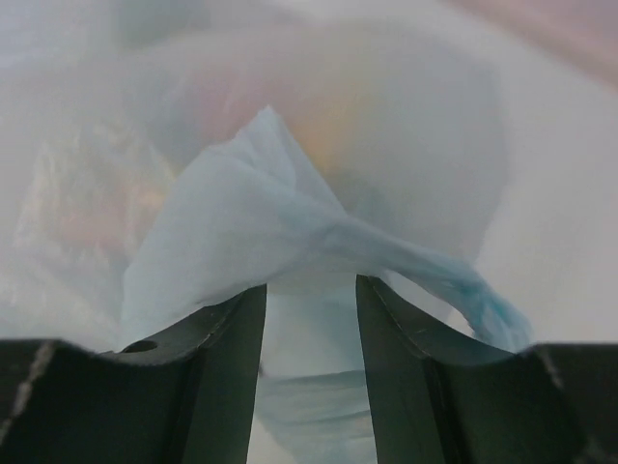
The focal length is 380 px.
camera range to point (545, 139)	0.235 m.
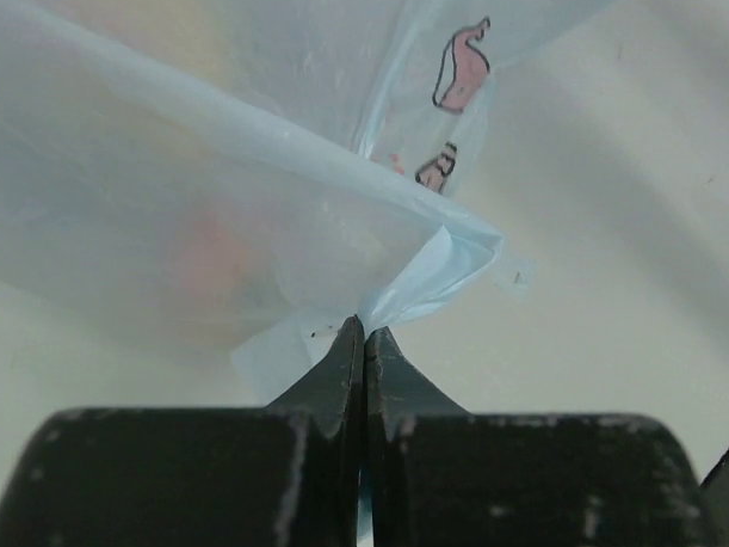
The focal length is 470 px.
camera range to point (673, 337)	0.377 m.
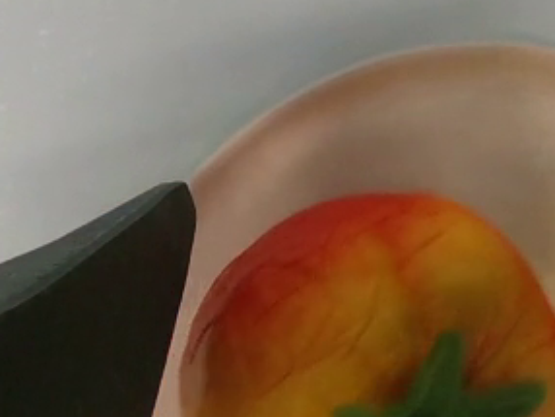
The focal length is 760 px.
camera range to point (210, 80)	0.193 m.
